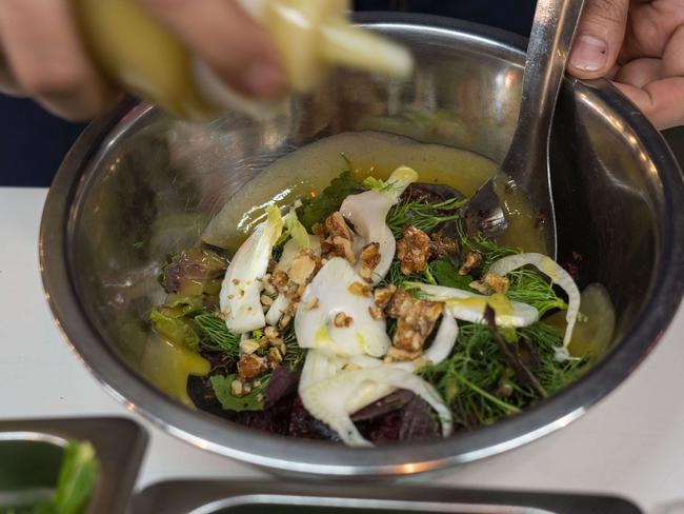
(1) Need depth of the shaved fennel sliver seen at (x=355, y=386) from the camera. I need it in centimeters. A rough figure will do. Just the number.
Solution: 44
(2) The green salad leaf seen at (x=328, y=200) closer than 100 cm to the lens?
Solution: Yes.
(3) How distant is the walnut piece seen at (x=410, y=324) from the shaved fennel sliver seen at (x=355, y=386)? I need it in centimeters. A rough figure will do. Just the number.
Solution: 4
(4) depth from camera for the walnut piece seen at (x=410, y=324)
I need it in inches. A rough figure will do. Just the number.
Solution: 18
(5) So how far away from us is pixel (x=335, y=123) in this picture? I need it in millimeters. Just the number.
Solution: 550
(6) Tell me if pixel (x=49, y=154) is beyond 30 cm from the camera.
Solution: Yes.
